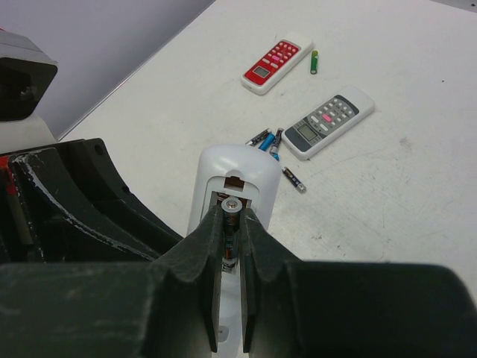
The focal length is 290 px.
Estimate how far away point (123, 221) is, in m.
0.175
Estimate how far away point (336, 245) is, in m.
0.350
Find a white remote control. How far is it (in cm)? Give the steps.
Pixel: (314, 132)
Opposite edges: (290, 149), (366, 94)
Size in the image = √((366 − 290)² + (149 − 94)²) = 94 px
True size ≈ 13.5 cm
Depth = focal length × true size ÷ size in the image = 290 × 13.5 ÷ 94 = 41.6 cm
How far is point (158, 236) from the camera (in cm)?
18.0
